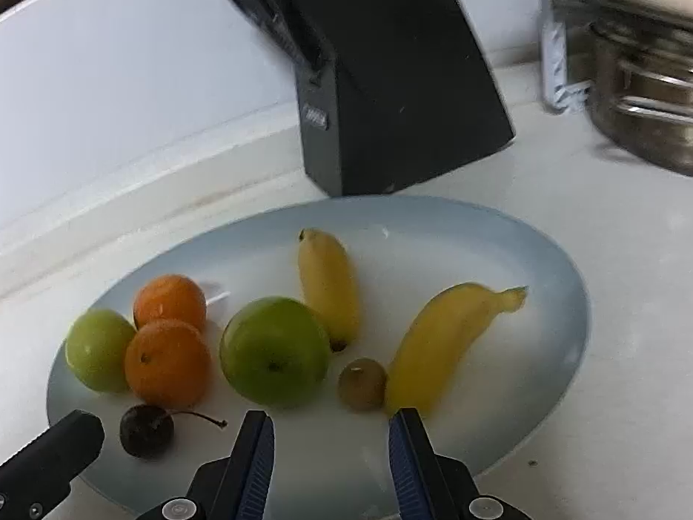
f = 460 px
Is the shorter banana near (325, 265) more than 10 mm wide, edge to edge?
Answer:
Yes
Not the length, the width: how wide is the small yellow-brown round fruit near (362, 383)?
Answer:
Approximately 2.2 cm
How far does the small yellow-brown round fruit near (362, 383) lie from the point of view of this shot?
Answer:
Approximately 20.0 cm
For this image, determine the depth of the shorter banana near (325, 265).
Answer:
Approximately 25.5 cm
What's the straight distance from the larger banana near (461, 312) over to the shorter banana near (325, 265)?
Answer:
Approximately 8.3 cm
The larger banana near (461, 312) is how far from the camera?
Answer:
Approximately 20.9 cm
